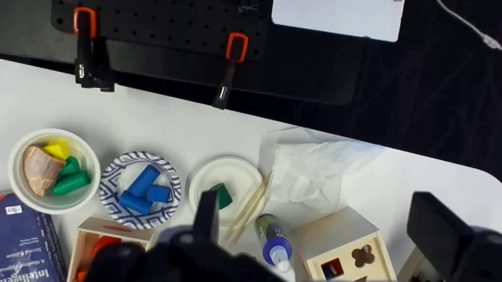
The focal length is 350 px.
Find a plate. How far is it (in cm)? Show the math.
Pixel: (122, 171)
Endpoints: (112, 162), (169, 218)
Size in the image = √((169 − 112)² + (218 − 162)²) = 80 px
Physical size ≈ 15.7 cm
Distance = focal length × physical size / size in the image = 350 × 15.7 / 80 = 68.7 cm
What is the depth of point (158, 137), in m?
0.695
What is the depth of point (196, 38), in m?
0.515
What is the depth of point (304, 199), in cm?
76.3
